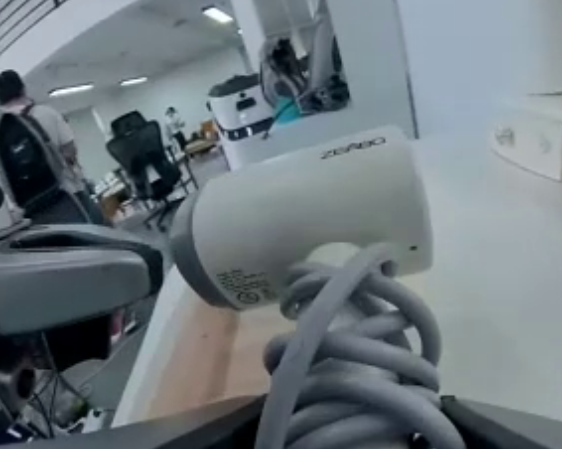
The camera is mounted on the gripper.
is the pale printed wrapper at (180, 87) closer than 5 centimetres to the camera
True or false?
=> not found
Where along the depth axis is point (141, 171), counting from the camera? Round it.
=> about 274 centimetres
Using depth, how far is the hair dryer at (312, 221) from point (453, 392)? Round it.
=> about 13 centimetres
How far does the camera sit from point (507, 148)? Round it.
=> about 32 centimetres
